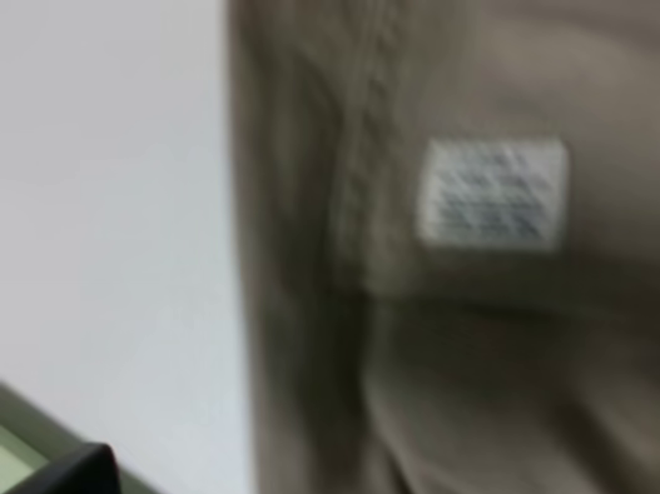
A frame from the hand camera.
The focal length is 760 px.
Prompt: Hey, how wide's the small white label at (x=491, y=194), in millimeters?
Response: 32 millimeters

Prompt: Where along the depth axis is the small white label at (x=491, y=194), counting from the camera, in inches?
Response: 6.6 inches

